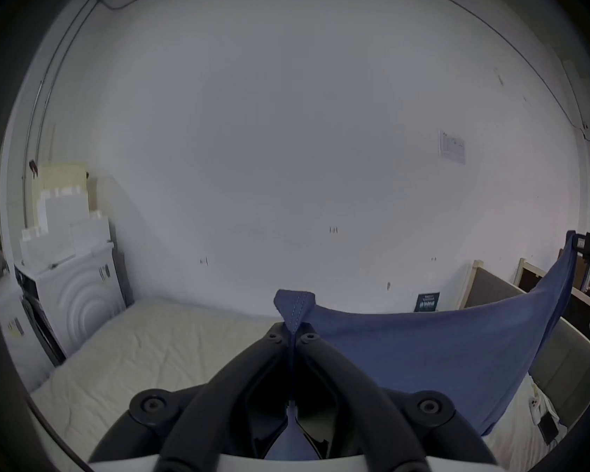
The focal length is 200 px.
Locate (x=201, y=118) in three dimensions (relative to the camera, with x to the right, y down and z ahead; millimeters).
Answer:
(-457, -580, 800)

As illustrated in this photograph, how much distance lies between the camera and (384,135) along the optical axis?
31.87 inches

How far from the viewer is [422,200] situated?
2.872 ft

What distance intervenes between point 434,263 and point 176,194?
4.764ft

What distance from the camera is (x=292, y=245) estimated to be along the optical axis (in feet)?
3.065

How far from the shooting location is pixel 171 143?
0.828 meters

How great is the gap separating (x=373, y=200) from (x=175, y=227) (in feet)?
3.320

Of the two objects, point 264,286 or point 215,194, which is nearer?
point 215,194

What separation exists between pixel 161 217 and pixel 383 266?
3.951ft

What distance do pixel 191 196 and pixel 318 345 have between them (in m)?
0.997

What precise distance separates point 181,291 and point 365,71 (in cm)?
155.2

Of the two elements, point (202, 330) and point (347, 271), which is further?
point (347, 271)

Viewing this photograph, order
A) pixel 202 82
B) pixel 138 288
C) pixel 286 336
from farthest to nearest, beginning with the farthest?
pixel 138 288 → pixel 202 82 → pixel 286 336

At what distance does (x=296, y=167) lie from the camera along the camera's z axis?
85.6 centimetres

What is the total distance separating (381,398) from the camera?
45 mm

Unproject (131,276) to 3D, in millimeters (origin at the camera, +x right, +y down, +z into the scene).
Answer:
(-1076, 265, 1003)

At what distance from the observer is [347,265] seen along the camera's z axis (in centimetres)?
95.3

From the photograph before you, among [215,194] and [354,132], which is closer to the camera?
[354,132]

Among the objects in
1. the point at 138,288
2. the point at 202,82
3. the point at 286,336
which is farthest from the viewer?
the point at 138,288

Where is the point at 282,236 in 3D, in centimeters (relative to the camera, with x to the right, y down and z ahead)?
(-6.1, 0.4, 92.7)

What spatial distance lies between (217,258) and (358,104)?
3.381ft

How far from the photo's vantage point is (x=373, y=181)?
0.862 m

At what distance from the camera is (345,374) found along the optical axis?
6.0 cm
